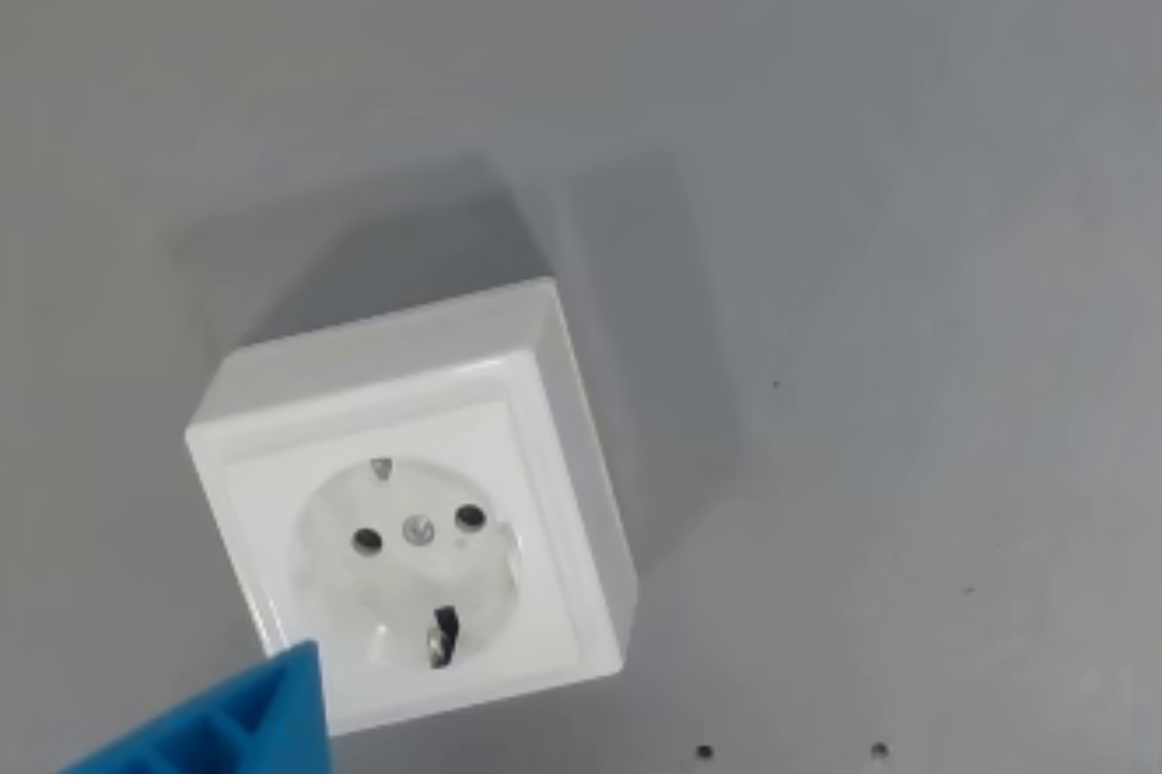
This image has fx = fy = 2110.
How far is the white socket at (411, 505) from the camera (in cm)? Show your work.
True size ~ 7.3 cm
Endpoints: (368, 319), (457, 704)
Size in the image = sqrt((457 - 368)**2 + (704 - 319)**2) = 395 px
Depth = focal length * true size / size in the image = 2110 * 7.3 / 395 = 39.0 cm
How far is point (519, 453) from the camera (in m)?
0.35
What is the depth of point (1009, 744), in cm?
43.5
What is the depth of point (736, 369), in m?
0.40
